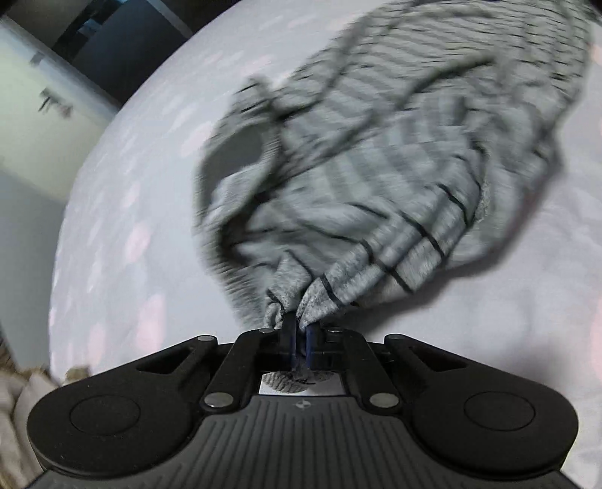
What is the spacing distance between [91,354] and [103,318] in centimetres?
7.6

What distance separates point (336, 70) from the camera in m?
0.28

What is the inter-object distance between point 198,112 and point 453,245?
0.49 m

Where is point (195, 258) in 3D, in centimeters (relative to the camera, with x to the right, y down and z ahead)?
(-11.5, 0.6, 29.6)

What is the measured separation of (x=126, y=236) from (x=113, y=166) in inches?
15.42

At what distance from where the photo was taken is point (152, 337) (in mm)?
284

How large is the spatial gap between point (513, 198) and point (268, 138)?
7.86 inches

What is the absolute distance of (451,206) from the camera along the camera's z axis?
0.15 meters

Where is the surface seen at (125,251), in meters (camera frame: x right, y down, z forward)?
(-0.285, -0.002, 0.397)

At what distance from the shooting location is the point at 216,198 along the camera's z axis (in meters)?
0.23

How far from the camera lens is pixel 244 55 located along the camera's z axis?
0.49 metres

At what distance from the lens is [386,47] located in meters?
0.27

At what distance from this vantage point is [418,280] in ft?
0.50

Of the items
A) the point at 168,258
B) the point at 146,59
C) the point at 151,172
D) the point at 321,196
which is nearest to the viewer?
the point at 321,196

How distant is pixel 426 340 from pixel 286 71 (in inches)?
15.96

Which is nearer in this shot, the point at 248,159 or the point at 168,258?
the point at 248,159

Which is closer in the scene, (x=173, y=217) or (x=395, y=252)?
(x=395, y=252)

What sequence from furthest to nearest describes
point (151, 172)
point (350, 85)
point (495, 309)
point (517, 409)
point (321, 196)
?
point (151, 172) > point (350, 85) > point (321, 196) > point (495, 309) > point (517, 409)

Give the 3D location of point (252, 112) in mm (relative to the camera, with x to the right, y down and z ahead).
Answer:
(-44, -128, 235)

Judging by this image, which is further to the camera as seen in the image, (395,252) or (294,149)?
(294,149)

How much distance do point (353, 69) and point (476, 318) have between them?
288mm

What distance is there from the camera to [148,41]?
4.549ft

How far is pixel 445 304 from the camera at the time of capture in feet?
0.54
